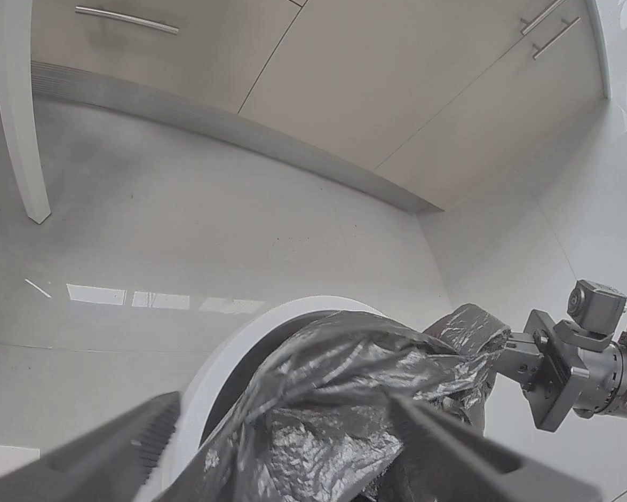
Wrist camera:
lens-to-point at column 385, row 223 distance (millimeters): 870
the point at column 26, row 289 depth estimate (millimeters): 232
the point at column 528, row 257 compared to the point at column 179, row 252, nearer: point at column 179, row 252
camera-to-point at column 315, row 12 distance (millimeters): 344
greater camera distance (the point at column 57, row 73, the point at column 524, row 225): point at column 524, row 225
